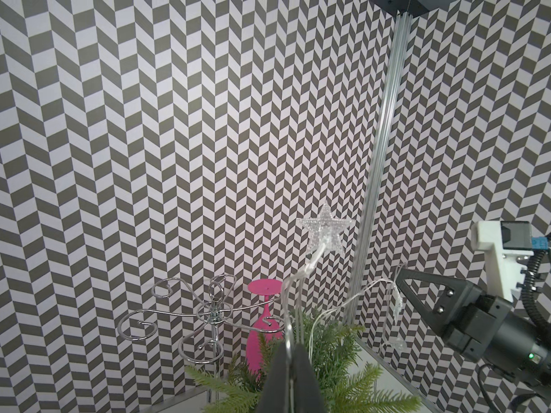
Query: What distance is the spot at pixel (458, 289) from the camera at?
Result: It's 24.4 cm away.
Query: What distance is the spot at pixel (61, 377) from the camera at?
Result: It's 44.6 cm away.
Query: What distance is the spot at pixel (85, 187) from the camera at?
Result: It's 40.0 cm away.
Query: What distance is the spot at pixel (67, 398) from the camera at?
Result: It's 45.8 cm away.
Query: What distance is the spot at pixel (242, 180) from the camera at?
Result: It's 54.8 cm away.
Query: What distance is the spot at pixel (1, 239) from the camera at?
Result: It's 36.1 cm away.
